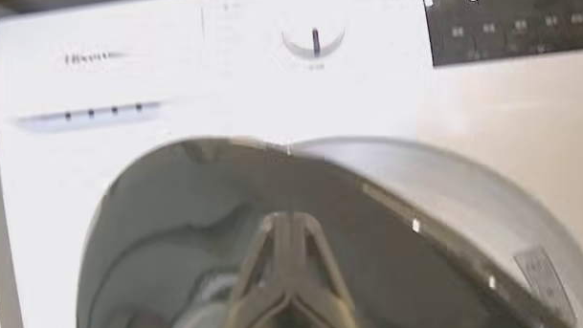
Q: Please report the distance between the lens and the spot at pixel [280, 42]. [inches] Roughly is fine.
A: Approximately 15 inches.
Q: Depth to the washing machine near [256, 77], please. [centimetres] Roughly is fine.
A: Depth: 39 centimetres.
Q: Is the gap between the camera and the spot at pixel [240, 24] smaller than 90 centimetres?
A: yes
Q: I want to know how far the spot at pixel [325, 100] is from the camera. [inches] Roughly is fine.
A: I'd estimate 15 inches.
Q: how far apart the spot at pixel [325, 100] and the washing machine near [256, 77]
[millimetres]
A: Best guess: 60 millimetres.
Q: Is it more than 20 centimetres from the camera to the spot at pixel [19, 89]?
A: yes
